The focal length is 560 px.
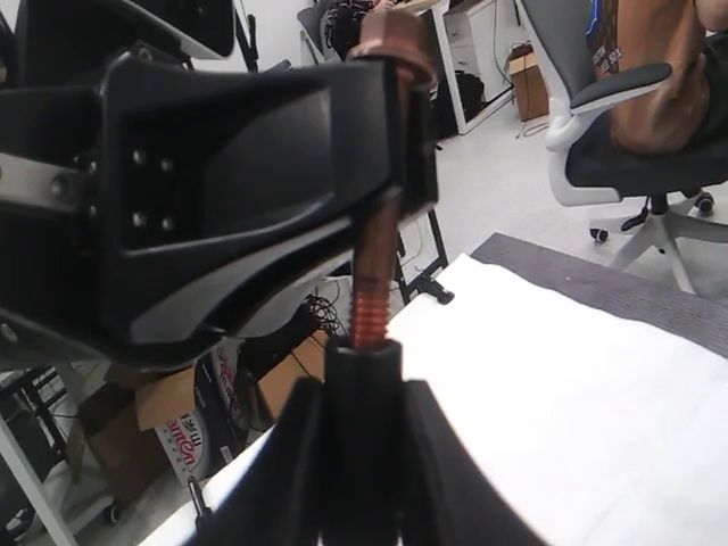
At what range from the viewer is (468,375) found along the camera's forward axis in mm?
605

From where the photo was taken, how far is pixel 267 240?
11.1 cm

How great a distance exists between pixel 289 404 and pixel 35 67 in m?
0.122

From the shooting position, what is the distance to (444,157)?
3.350m

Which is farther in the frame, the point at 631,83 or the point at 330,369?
the point at 631,83

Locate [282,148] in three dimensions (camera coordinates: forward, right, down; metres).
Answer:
(0.109, -0.016, -0.019)

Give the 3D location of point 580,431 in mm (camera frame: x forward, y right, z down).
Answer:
(492, 184, 155)

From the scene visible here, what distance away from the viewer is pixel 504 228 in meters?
2.370

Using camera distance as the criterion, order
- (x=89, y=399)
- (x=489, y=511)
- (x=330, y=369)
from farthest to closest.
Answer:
(x=89, y=399) → (x=330, y=369) → (x=489, y=511)

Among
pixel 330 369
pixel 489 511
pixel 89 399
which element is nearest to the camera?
pixel 489 511

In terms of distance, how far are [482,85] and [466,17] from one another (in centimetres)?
42.0

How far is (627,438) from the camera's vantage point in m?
0.469

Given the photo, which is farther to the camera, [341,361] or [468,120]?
[468,120]

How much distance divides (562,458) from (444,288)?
1.011ft

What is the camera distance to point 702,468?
42.3 cm

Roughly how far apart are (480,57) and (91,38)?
3726 mm

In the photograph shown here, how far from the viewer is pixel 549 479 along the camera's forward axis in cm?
46.4

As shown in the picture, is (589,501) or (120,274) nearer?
(120,274)

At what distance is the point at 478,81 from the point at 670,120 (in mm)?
2727

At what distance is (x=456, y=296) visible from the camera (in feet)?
2.435

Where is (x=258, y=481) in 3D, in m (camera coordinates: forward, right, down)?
(0.087, -0.016, 0.035)

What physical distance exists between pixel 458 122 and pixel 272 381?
251.6 centimetres

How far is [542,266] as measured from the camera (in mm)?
734
